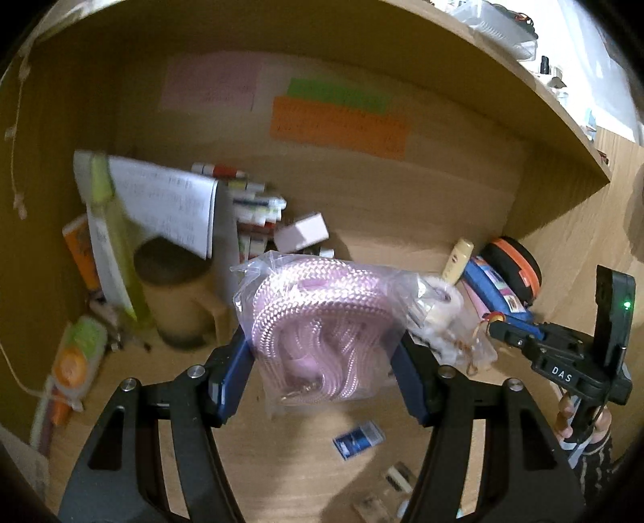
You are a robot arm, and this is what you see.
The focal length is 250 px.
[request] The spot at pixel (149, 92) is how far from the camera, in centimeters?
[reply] The spot at pixel (149, 92) sits about 23.1 centimeters away.
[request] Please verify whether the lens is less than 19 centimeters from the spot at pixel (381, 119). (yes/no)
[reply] no
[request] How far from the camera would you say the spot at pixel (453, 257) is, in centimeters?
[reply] I'd estimate 44.6 centimeters.
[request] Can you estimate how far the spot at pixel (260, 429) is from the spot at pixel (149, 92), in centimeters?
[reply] Straight line: 45.6 centimeters.
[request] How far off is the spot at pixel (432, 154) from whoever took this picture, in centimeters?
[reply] Roughly 36.1 centimeters.
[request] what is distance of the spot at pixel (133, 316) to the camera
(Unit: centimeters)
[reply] Its depth is about 23.5 centimeters.
